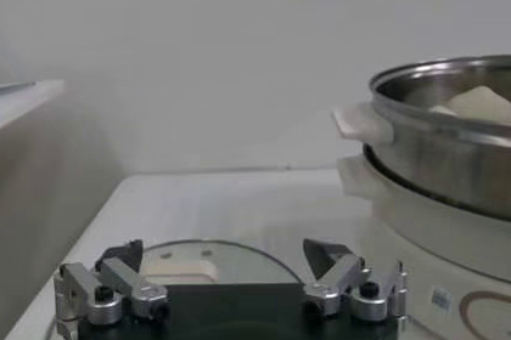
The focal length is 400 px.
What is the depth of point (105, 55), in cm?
72.0
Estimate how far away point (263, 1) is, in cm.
65.3
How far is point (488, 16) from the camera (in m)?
0.62
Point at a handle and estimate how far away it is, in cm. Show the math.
Pixel: (363, 126)
Edge pixels: (336, 123), (389, 123)
Apparent size = 389 - 336 = 53 px
Actual size: about 4.8 cm
Depth = focal length * actual size / apparent size = 400 * 4.8 / 53 = 36.2 cm
